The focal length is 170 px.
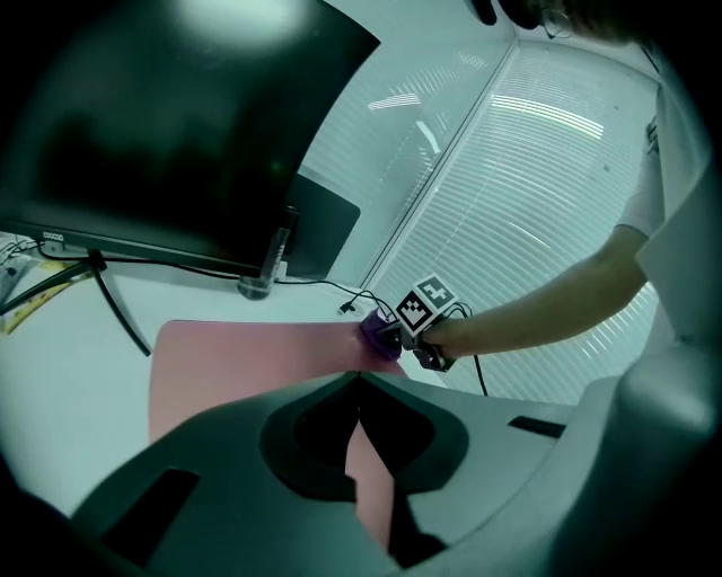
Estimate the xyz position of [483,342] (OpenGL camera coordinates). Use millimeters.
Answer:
(182, -78, -209)

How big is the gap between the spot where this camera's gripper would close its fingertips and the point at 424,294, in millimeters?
180

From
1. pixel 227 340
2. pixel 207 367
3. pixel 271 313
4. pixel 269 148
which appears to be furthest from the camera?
pixel 271 313

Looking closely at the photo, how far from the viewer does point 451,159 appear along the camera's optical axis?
489 millimetres

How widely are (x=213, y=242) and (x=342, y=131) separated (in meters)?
0.375

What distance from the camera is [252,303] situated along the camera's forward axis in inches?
12.18

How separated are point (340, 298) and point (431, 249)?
348 millimetres

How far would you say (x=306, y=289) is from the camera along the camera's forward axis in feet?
1.505

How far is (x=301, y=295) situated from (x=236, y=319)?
180 millimetres

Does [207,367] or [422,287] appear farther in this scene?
[422,287]

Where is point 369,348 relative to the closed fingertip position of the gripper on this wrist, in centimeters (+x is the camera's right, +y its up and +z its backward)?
(1.9, -8.7, -27.3)

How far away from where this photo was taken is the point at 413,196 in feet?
1.783

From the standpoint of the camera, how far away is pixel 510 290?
370 mm

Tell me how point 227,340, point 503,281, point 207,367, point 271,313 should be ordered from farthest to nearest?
1. point 503,281
2. point 271,313
3. point 227,340
4. point 207,367

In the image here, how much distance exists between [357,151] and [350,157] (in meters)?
0.024

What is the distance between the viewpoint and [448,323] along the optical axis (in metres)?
0.255

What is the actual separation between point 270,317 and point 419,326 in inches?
10.75

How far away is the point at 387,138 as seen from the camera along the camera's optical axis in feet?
1.221

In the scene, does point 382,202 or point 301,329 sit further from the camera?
point 382,202

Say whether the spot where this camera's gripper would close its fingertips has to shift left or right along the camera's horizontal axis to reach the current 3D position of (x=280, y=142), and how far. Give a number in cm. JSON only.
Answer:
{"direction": "left", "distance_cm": 9.0}

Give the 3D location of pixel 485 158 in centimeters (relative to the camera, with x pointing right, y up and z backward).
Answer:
(43.5, 44.5, -41.3)

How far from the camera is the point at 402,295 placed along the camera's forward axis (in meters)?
0.612

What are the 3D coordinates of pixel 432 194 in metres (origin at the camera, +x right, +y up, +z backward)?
(0.274, 0.347, -0.549)

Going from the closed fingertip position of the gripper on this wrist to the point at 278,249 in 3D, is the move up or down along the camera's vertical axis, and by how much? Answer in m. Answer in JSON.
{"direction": "up", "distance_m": 0.123}

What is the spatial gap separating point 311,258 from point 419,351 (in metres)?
0.337

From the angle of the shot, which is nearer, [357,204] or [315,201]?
[315,201]

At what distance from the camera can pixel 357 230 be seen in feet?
1.723
